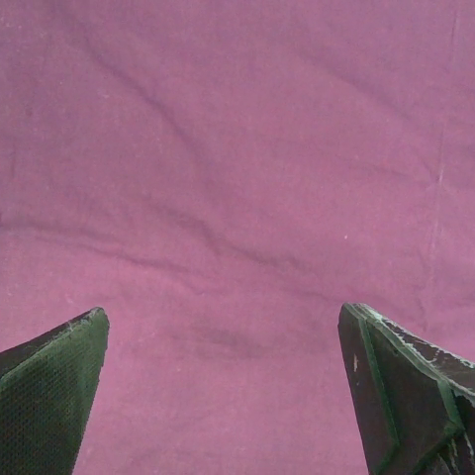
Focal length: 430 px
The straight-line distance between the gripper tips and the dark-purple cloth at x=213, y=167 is 0.173 meters.
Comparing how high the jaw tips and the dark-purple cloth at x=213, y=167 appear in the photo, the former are lower.
